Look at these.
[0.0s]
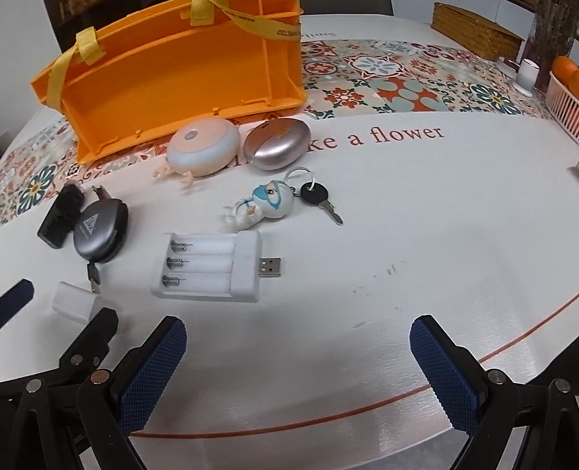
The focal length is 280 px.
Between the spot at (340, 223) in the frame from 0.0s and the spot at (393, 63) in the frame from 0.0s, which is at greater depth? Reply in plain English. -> That would be the spot at (393, 63) in the frame from 0.0s.
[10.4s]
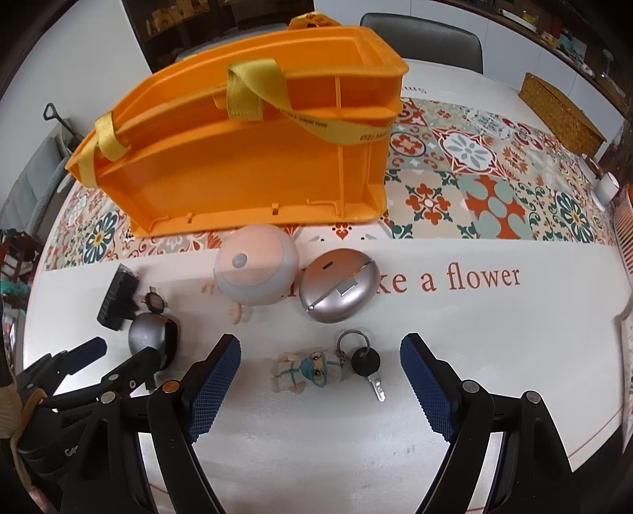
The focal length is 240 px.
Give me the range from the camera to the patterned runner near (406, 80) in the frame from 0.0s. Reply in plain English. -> 330 mm from the camera.
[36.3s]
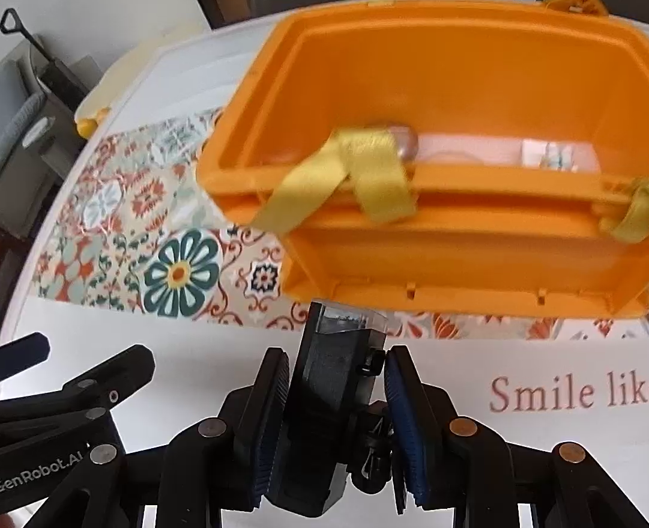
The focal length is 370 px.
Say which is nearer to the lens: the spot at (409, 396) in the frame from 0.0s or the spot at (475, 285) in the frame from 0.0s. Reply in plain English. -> The spot at (409, 396) in the frame from 0.0s, I think.
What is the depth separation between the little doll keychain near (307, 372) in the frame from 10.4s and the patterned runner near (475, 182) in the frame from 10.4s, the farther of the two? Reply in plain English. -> By about 83 mm.
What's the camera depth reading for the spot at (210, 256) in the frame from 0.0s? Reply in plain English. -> That's 189 mm.
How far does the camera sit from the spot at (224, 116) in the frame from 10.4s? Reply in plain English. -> About 118 mm.
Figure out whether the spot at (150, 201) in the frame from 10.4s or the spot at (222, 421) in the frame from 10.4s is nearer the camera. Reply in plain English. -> The spot at (222, 421) in the frame from 10.4s is nearer the lens.
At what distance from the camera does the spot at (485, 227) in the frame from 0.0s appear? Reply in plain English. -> It's 192 mm away.
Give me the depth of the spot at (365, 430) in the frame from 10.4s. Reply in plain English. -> Somewhere near 153 mm.
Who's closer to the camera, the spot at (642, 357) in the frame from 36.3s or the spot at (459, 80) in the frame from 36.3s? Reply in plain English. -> The spot at (642, 357) in the frame from 36.3s is nearer the lens.
